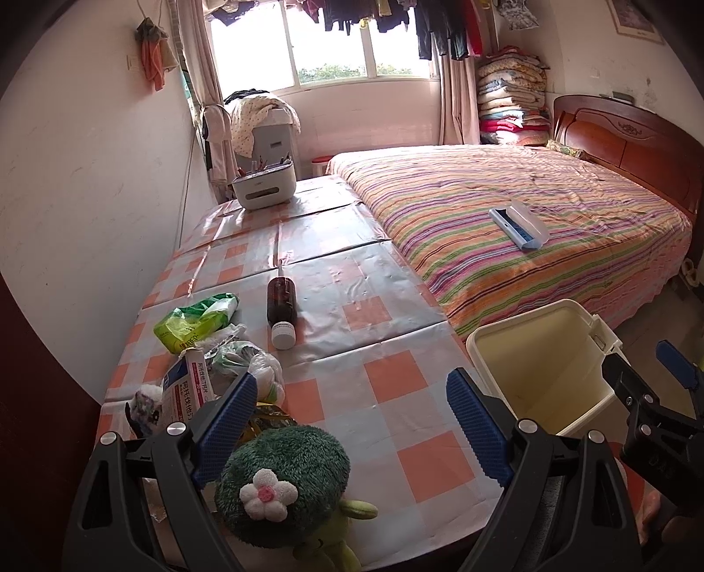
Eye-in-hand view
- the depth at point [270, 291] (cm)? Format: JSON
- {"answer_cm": 37.3}
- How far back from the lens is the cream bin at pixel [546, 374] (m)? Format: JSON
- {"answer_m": 0.360}
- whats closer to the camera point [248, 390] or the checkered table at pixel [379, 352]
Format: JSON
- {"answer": "point [248, 390]"}
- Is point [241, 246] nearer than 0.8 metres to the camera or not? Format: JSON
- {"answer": true}
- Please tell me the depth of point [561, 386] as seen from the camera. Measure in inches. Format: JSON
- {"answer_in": 12.8}
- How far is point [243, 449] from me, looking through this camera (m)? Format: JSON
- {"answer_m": 0.155}
